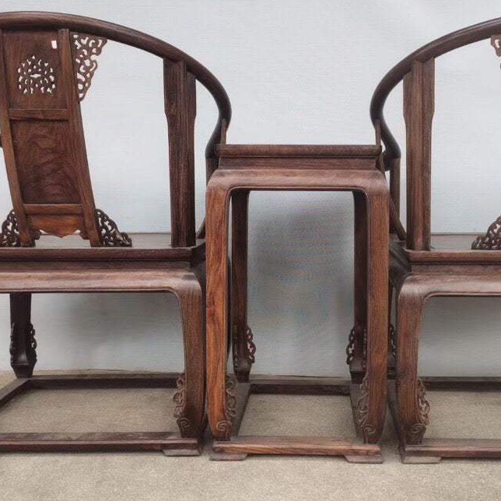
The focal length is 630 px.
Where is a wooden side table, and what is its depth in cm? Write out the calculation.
Position in the image: (367, 296)
Edge pixels: (294, 452), (296, 147)
Apparent size = √((296 − 294)² + (452 − 147)²) = 305 px
Physical size ≈ 70.9 cm
Distance = focal length × physical size ÷ apparent size = 630 × 70.9 ÷ 305 = 146.4 cm
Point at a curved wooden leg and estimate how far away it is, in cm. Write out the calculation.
Position in the image: (217, 309)
Edge pixels: (217, 183), (219, 437)
Apparent size = √((219 − 217)² + (437 − 183)²) = 254 px
Physical size ≈ 59.0 cm
Distance = focal length × physical size ÷ apparent size = 630 × 59.0 ÷ 254 = 146.3 cm
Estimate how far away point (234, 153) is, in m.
1.45
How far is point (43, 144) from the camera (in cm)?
141.9
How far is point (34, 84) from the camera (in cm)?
139.1
